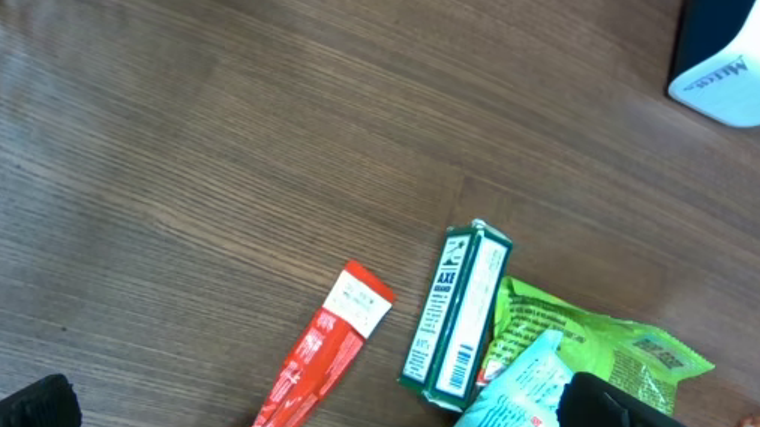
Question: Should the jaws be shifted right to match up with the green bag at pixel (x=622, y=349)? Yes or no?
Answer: yes

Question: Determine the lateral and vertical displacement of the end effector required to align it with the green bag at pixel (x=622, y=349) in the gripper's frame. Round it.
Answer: To center the green bag at pixel (x=622, y=349) on the tool axis, the gripper moves 0.17 m to the right and 0.11 m down.

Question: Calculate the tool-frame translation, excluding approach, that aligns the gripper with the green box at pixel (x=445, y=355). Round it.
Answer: Move the gripper 0.06 m to the right and 0.10 m down.

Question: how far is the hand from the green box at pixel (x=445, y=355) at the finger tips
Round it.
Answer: The fingertips are 0.17 m from the green box.

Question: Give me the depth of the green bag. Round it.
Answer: That's 0.28 m.

